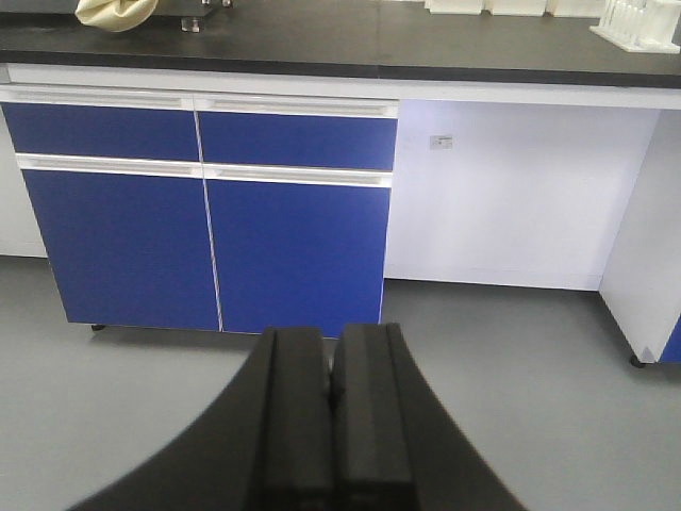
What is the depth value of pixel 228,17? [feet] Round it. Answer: 4 feet
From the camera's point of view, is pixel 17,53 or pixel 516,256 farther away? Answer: Pixel 516,256
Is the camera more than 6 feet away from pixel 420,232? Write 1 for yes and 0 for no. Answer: 0
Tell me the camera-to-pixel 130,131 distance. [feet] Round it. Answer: 3 feet
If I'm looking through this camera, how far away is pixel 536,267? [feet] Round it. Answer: 5 feet
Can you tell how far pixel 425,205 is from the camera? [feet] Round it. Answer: 5 feet
